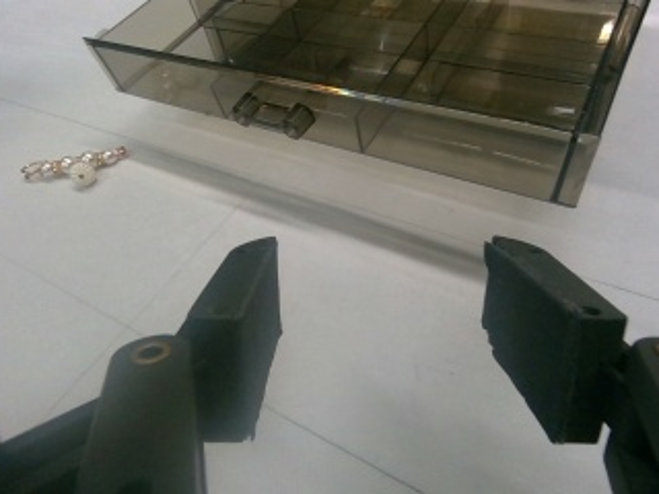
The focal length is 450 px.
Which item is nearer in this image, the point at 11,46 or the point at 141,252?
the point at 141,252

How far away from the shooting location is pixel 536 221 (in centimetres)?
18.2

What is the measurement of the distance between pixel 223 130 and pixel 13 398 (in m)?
0.162

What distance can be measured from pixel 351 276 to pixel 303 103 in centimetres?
7.0

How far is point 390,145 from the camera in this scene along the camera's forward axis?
16.7 cm

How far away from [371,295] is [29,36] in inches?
15.99

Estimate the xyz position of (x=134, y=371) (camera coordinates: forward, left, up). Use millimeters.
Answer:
(63, 27, -17)

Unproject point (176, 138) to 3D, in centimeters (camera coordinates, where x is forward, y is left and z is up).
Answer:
(25.8, 8.8, 6.2)

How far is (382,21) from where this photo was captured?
21.7cm

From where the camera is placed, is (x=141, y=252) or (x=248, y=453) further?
(x=141, y=252)

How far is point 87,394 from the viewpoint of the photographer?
0.162 metres

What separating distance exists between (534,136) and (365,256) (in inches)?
3.11

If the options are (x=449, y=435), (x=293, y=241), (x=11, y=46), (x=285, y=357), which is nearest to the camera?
(x=449, y=435)

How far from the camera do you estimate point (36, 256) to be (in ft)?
0.696

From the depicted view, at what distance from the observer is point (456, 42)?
0.685 ft

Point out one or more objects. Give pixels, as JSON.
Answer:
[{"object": "gold chain", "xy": [75, 163]}]

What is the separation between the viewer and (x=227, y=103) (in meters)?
0.199

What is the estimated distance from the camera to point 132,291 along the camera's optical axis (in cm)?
19.0
